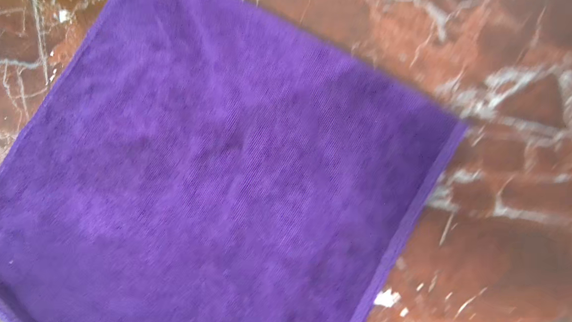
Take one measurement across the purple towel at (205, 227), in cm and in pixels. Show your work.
True size ≈ 29.6 cm
Edge pixels: (23, 130), (367, 314)
Size in the image = √((367 - 23)² + (314 - 130)²) = 390 px
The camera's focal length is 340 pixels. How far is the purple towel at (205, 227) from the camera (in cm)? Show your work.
Depth = focal length · true size / size in the image = 340 · 29.6 / 390 = 25.8 cm
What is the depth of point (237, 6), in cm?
26.6
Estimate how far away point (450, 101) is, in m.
0.232
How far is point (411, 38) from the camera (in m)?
0.244
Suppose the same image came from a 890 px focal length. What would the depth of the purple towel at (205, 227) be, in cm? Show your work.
Depth = focal length · true size / size in the image = 890 · 29.6 / 390 = 67.5 cm
